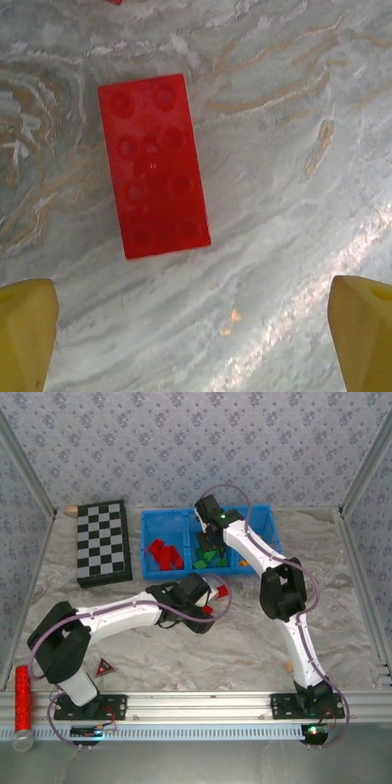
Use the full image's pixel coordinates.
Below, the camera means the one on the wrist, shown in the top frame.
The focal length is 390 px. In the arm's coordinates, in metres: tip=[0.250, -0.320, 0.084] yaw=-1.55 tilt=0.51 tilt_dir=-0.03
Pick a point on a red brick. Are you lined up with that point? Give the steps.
Red brick: at (153, 168)
Where the gripper would land: (187, 249)
Gap right in the picture ≈ -0.012 m
Gap up in the picture ≈ 0.032 m
Picture right, in the arm's axes = (cos(yaw), sin(yaw)) = (cos(-1.55), sin(-1.55)) = (0.021, -1.000)
Picture up, in the arm's axes = (-sin(yaw), cos(yaw)) = (1.000, 0.021)
Move = gap right × picture right + gap up × picture up = -0.012 × (0.021, -1.000) + 0.032 × (1.000, 0.021) = (0.032, 0.013) m
New position = tip + move = (0.250, -0.320) + (0.032, 0.013) = (0.282, -0.307) m
Distance to move = √(0.032² + 0.013²) = 0.035 m
Lined up (within 0.02 m)? 0.035 ≥ 0.02, so no
